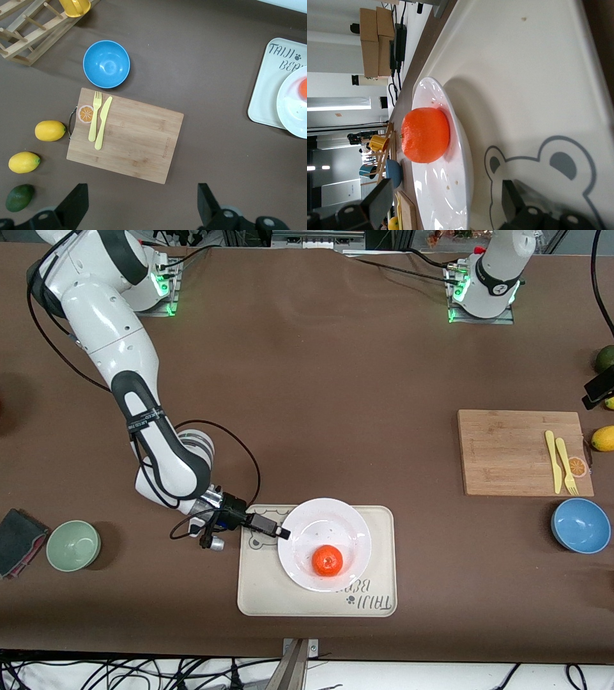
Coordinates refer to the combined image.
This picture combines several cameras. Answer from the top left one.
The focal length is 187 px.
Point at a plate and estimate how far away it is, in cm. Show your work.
Location: (290, 110)
Edges: (291, 73), (291, 133)
Span in pixels = 133 − 73 = 60 px
True span ≈ 18.9 cm
Distance from the camera = focal length × true span / span in pixels = 187 × 18.9 / 60 = 58.9 cm
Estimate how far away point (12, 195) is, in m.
0.563
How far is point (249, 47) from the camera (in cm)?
57.3
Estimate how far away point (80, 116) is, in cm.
58.3
